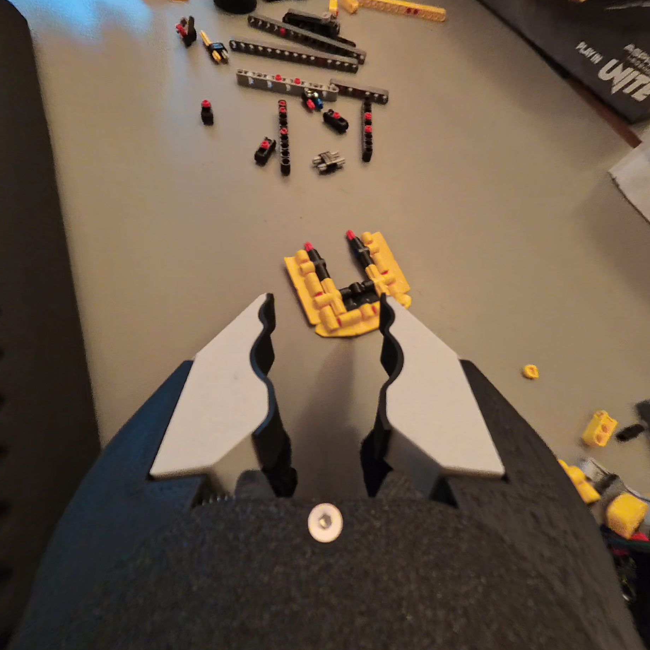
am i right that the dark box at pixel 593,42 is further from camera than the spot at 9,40 Yes
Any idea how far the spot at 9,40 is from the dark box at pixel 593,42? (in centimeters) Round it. roughly 52 cm
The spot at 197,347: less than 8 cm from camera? No
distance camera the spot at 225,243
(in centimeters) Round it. It's 19 cm away.
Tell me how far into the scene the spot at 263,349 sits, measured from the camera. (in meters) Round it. About 0.10 m.
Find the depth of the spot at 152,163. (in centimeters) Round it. It's about 20 cm away.
